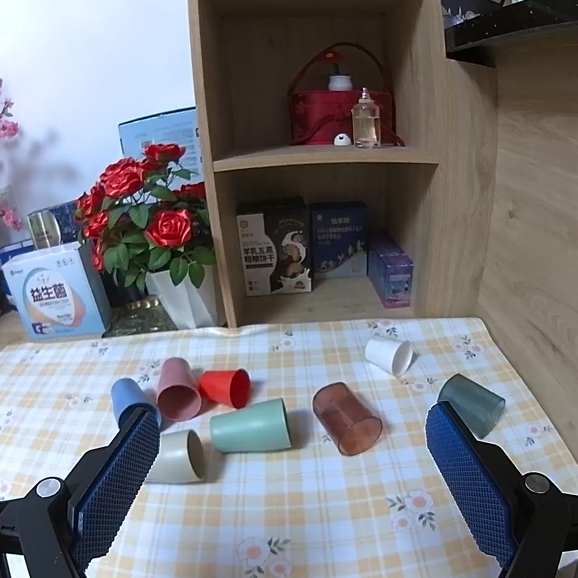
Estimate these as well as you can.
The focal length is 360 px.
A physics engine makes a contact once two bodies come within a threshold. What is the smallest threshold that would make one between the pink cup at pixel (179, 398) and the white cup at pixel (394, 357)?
29.2 cm
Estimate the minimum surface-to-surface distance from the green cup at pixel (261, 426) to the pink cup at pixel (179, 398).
7.7 cm
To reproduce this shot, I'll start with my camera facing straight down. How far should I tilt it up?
63°
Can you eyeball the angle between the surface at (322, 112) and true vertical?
7°
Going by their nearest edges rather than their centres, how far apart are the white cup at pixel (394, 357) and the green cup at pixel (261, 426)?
21.0 cm
